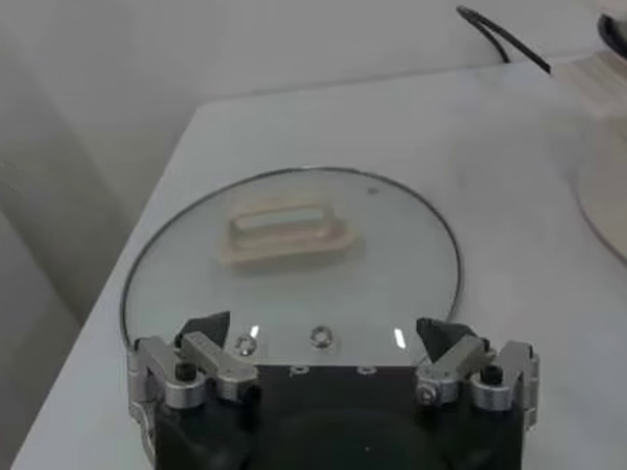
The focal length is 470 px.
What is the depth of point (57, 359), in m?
0.764
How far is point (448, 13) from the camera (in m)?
0.623
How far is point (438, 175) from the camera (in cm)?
47.4
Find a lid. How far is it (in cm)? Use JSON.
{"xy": [315, 250], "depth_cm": 36.4}
